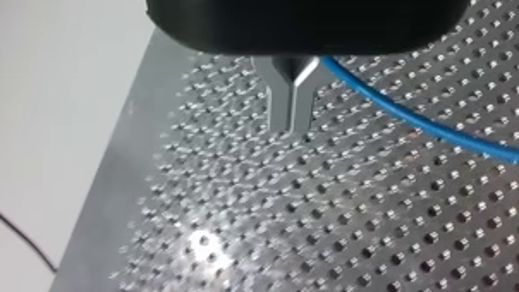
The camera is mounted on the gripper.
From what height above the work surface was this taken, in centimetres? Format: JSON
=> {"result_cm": 38.8}
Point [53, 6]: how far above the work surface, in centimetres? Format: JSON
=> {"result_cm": 0.0}
